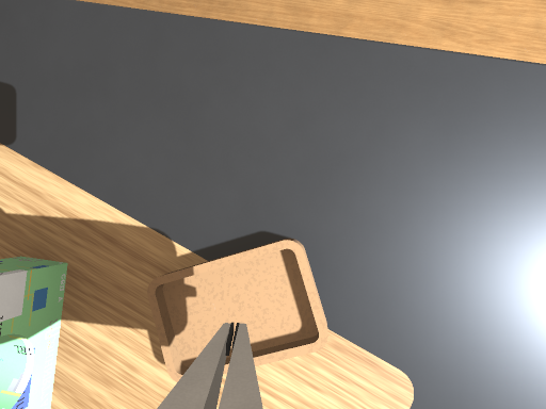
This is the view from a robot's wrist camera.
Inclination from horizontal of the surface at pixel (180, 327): 0°
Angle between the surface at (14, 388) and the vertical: 54°
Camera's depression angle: 82°
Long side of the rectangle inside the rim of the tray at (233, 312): 3 inches
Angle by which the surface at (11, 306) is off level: 90°
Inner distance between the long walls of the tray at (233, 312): 2 inches
